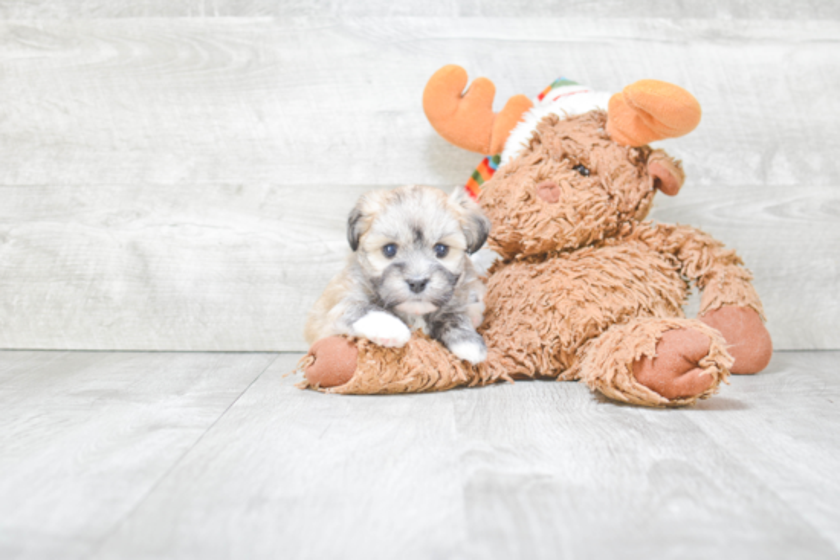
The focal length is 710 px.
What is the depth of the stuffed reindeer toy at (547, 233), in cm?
56.2
